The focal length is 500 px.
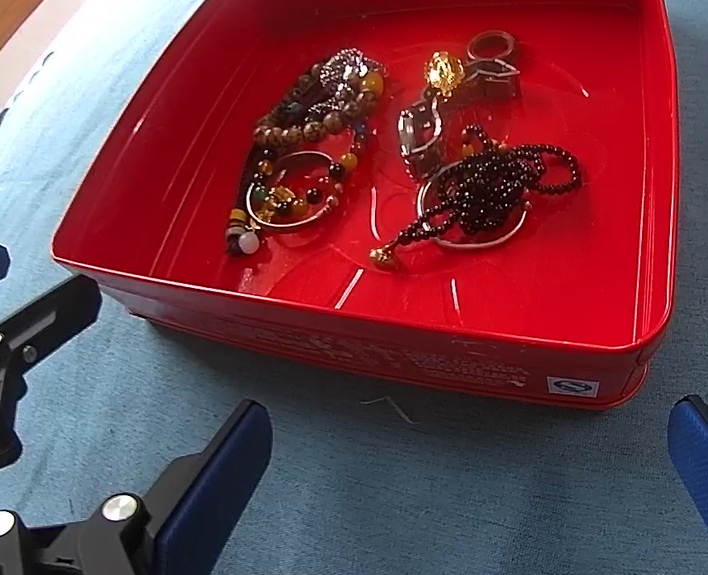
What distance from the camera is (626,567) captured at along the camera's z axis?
0.414 feet

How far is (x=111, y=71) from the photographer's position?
43.5 cm

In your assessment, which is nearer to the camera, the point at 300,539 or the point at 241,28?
the point at 300,539

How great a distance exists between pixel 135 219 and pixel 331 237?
113mm

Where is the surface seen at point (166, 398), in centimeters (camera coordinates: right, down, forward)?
(-9.3, 5.4, 22.7)

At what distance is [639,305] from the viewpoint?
15.7 centimetres

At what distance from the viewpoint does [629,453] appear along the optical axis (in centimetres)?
14.1

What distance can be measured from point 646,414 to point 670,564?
0.179ft

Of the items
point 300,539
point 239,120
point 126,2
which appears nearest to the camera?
point 300,539

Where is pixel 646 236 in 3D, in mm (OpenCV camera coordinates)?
(111, -19, 165)

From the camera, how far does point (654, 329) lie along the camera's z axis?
3.66 inches

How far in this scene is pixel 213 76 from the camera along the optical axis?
0.930 ft

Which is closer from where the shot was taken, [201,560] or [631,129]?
[201,560]

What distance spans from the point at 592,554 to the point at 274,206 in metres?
0.20

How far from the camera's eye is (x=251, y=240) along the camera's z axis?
23.7 centimetres

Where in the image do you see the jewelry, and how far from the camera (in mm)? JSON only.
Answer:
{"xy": [418, 129], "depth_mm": 212}

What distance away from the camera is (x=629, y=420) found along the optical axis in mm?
145

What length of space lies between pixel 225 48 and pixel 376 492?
0.886 ft
